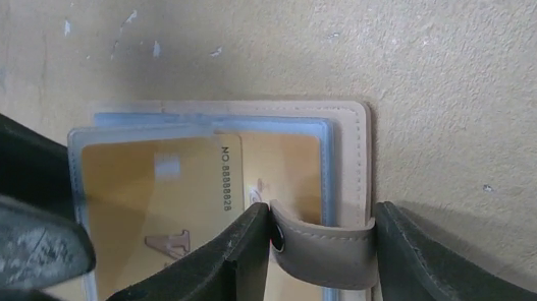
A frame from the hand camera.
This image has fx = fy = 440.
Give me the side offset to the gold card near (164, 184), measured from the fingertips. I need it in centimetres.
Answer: Left: 5.3 cm.
